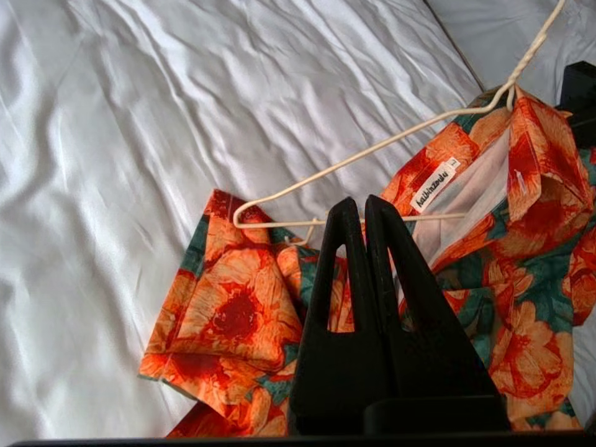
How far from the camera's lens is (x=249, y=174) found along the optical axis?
383mm

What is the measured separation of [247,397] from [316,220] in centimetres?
18.7

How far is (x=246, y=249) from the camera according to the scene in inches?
13.12

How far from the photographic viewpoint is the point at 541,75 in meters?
1.138

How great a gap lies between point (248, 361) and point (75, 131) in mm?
224

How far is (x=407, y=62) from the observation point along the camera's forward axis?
0.601 meters

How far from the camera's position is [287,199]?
389 millimetres

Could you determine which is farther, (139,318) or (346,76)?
(346,76)

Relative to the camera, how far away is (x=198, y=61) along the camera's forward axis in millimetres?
418

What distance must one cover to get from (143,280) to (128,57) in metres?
0.215

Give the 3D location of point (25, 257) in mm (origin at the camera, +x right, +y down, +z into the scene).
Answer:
(-178, 22, 273)

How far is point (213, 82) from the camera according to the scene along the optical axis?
415mm

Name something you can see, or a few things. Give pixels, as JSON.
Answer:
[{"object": "neck label", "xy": [434, 184]}]

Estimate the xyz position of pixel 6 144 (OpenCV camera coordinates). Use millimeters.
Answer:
(-208, -57, 301)

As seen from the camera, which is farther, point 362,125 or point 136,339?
point 362,125

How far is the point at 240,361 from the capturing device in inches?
10.20

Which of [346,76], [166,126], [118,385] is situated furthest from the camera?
[346,76]

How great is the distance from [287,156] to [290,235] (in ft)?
0.303
